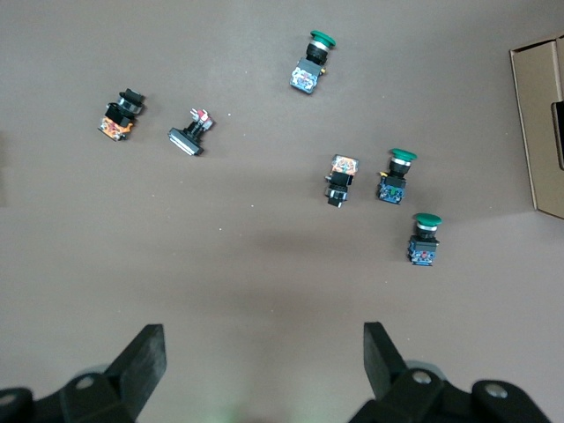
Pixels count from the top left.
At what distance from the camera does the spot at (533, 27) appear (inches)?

18.5

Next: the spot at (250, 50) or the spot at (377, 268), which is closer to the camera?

spot at (250, 50)

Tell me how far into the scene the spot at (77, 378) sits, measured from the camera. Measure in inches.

4.1

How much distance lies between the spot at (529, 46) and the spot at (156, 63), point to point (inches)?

20.4

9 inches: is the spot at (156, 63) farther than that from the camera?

yep

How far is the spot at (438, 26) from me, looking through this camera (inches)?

18.7

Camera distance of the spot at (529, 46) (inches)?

17.6

